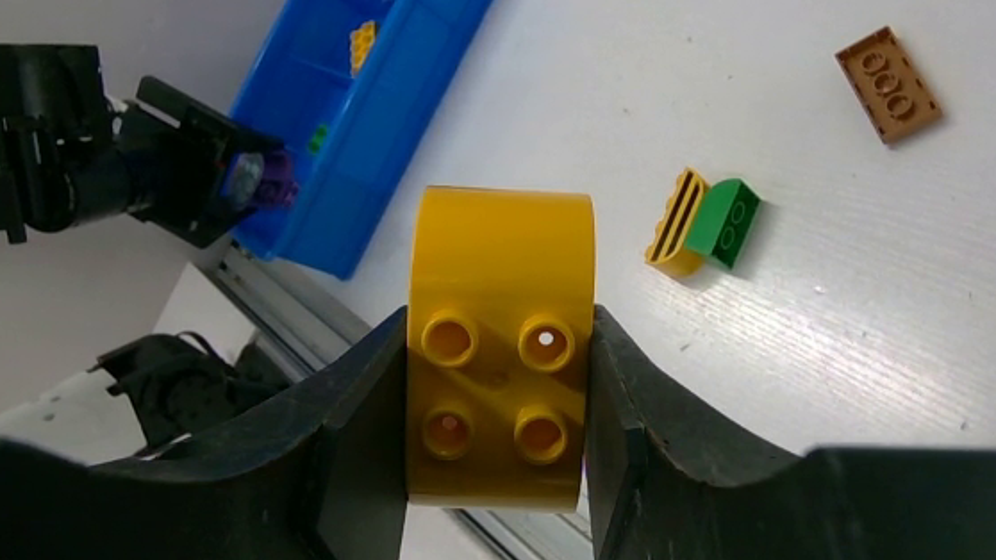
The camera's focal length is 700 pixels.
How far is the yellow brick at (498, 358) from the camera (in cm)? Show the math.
True size ≈ 5.8 cm
Edge pixels: (492, 507), (506, 192)
Size in the image = sqrt((506 - 492)^2 + (507 - 192)^2) = 315 px
Distance from the camera = focal length * true size / size in the image = 700 * 5.8 / 315 = 12.9 cm
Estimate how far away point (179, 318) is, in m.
0.788
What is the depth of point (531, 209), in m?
0.131
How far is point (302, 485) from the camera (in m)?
0.070
